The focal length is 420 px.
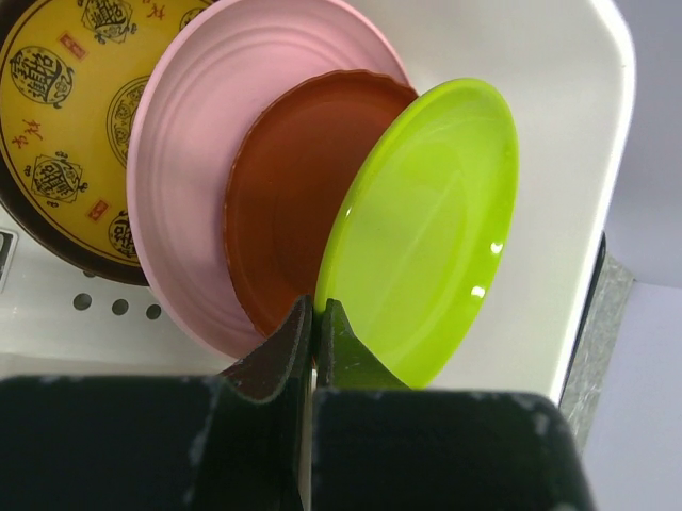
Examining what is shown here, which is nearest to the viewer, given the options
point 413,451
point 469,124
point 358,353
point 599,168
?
point 413,451

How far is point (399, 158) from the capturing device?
16.7cm

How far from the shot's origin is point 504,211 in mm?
226

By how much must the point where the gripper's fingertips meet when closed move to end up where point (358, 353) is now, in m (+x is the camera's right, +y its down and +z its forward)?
(0.010, 0.004, -0.056)

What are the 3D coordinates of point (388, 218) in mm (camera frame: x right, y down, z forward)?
(21, -17, 178)

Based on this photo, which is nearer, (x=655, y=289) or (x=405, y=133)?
(x=405, y=133)

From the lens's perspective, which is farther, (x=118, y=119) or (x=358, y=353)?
(x=118, y=119)

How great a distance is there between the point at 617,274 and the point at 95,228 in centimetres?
79.9

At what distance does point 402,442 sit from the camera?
3.1cm

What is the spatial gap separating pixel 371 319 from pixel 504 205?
0.327 feet

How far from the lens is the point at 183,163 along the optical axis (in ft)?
0.62

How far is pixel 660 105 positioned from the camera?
0.32 m

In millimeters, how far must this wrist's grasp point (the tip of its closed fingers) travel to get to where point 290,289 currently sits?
85

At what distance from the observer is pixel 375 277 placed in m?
0.18

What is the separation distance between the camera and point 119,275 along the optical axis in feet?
0.66

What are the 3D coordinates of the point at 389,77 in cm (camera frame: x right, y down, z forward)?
(2.9, -10.4, 23.8)

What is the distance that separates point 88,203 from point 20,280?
0.05m

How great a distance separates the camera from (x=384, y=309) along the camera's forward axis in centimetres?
19.7

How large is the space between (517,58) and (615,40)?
2.02 inches

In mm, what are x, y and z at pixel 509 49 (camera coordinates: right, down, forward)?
(104, -127, 252)

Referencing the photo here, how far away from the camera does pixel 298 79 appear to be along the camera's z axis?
0.717 feet

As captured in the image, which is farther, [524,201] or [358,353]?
[524,201]

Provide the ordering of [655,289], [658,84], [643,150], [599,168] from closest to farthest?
[599,168] < [658,84] < [643,150] < [655,289]

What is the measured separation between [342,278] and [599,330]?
712 mm

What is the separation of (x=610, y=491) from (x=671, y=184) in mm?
595

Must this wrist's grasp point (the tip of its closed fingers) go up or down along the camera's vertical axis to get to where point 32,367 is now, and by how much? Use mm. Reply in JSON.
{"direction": "down", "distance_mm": 37}

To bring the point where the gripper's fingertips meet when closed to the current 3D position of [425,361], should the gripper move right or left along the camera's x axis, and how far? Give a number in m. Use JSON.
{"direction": "right", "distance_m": 0.052}
